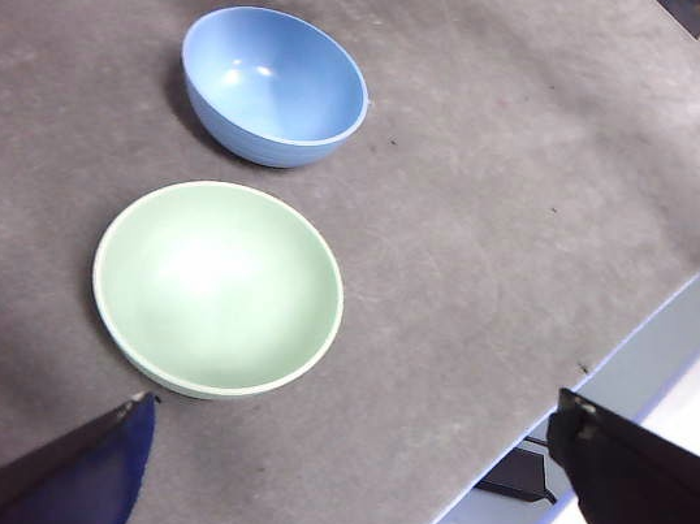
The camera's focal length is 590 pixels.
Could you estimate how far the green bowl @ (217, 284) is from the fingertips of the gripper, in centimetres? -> 26.2 cm
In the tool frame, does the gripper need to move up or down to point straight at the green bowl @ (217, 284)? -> down
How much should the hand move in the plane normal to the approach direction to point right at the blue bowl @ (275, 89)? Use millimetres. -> 66 mm left; 58 mm up
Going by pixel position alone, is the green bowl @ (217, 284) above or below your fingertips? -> above
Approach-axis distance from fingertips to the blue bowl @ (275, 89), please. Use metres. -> 0.397 m
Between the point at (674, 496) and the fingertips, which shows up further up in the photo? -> the fingertips
